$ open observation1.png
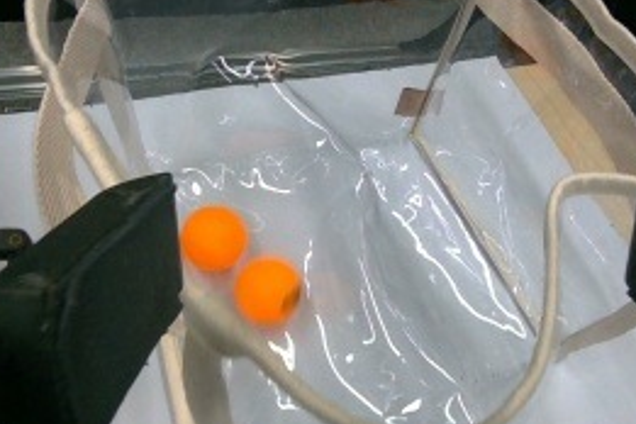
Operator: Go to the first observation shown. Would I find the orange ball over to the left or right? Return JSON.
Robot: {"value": "left"}
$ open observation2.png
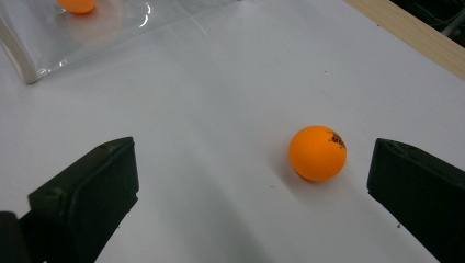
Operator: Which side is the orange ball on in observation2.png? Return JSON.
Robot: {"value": "right"}
